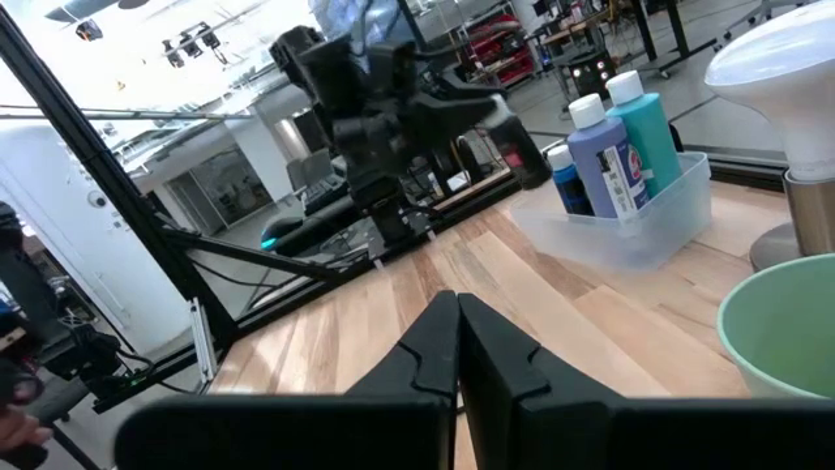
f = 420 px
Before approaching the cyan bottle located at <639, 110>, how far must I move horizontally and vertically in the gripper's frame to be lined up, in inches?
right by 7.4 in, up by 1.2 in
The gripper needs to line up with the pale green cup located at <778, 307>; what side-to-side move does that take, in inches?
right by 5.7 in
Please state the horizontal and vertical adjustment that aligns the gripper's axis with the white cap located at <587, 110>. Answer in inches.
right by 5.4 in, up by 1.2 in
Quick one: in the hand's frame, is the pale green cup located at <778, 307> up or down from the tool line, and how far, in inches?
down by 1.4 in
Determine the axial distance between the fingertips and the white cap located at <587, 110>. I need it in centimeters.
28.7 cm
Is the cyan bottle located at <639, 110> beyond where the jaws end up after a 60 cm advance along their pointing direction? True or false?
false
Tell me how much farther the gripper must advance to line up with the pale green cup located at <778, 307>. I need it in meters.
0.062 m
